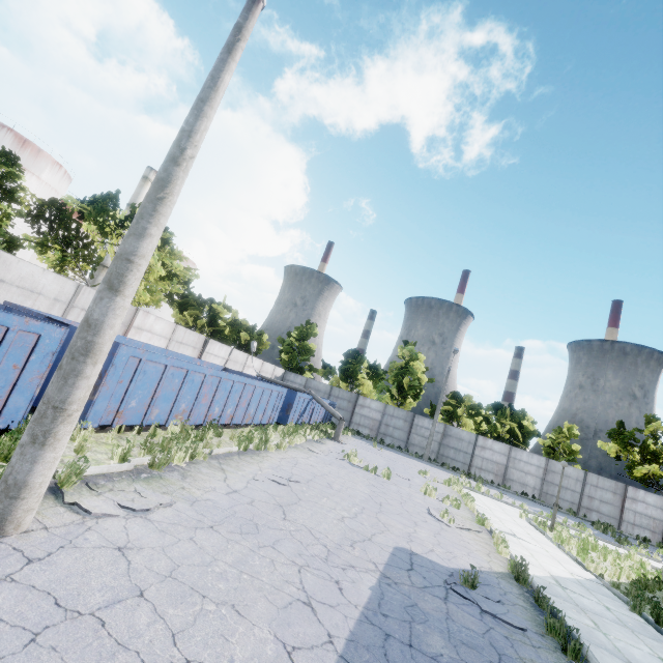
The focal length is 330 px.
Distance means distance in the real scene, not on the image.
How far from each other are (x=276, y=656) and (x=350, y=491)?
7.86 meters

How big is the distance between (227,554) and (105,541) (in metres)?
1.68

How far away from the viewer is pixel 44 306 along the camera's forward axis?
1257 centimetres

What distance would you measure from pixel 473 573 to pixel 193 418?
9378 mm

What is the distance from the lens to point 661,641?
7473mm

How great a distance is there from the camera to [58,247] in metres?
19.1

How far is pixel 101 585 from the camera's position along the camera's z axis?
367cm

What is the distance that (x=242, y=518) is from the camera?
6441 mm

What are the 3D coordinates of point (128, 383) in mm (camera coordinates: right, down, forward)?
(-5288, 1366, 8656)

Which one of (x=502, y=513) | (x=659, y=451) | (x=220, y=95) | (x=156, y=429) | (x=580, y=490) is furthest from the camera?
(x=659, y=451)

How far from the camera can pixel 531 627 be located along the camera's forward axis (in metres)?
6.09

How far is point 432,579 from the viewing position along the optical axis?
21.7 ft

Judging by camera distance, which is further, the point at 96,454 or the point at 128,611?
the point at 96,454

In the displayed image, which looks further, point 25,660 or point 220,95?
point 220,95

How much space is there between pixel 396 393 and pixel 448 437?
6255 mm

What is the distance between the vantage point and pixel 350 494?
421 inches

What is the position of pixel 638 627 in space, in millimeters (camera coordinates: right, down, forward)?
(7289, 7019, 7867)

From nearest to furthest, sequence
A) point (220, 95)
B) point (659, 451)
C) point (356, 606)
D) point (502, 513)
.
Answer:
point (356, 606), point (220, 95), point (502, 513), point (659, 451)

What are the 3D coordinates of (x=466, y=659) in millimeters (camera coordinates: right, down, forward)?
(1857, 4505, 4555)

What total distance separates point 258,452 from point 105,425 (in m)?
5.17

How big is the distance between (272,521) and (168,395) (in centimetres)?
544

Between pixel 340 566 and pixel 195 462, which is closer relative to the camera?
pixel 340 566

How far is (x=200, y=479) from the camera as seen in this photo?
768 cm
